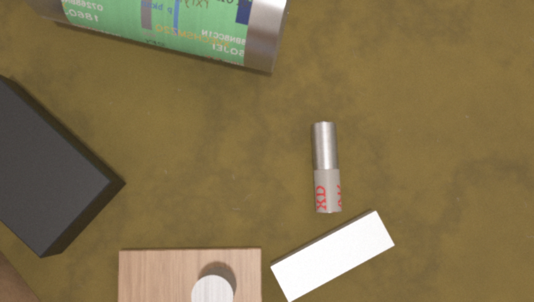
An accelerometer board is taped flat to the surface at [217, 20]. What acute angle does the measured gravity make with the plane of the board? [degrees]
47

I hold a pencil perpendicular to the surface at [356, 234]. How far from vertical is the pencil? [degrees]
0

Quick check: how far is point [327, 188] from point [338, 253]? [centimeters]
4

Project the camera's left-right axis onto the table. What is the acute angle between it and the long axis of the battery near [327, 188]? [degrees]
87

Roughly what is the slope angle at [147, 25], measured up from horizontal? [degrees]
63

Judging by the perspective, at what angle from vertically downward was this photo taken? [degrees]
6

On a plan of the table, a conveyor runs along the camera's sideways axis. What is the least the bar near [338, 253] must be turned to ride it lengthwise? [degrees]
28

